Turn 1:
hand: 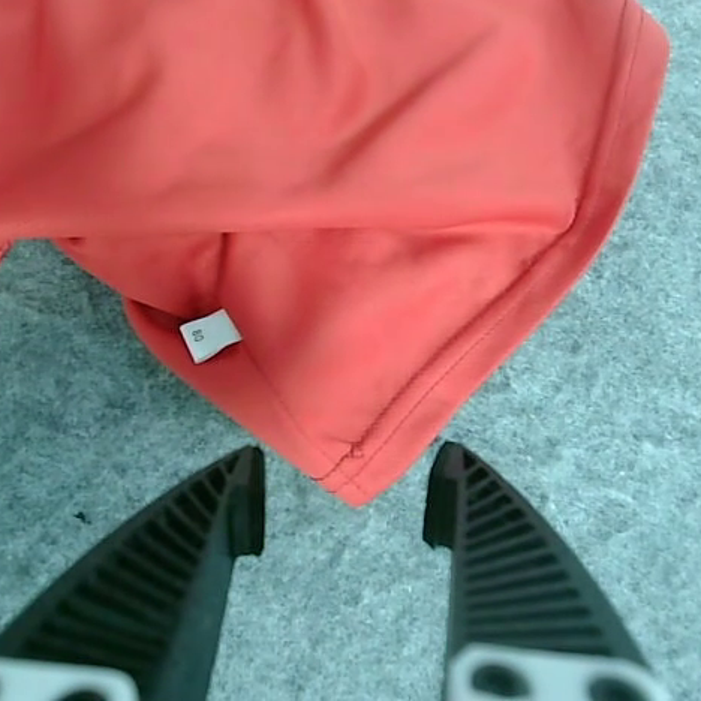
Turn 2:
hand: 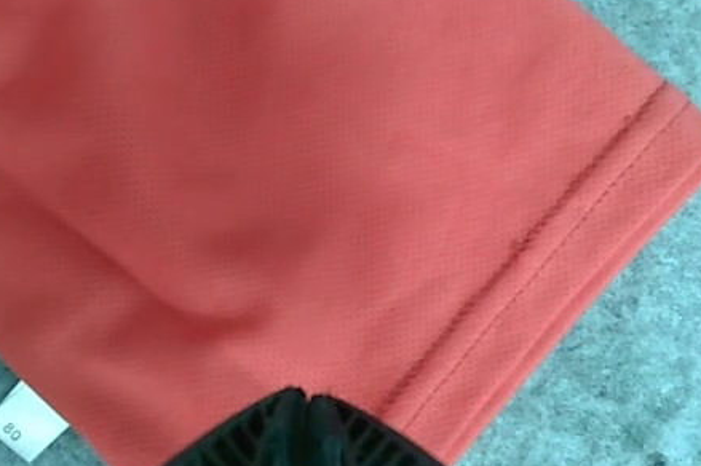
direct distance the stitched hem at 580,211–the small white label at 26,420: 14 centimetres.
